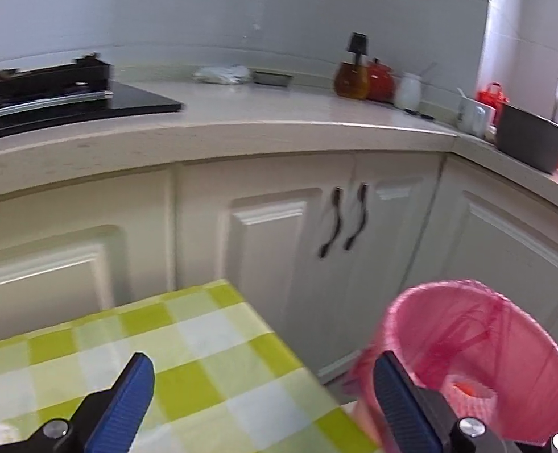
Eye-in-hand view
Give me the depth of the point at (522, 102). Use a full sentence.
In this image, the depth of the point at (522, 102) is roughly 0.956 m.
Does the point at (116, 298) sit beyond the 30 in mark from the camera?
no
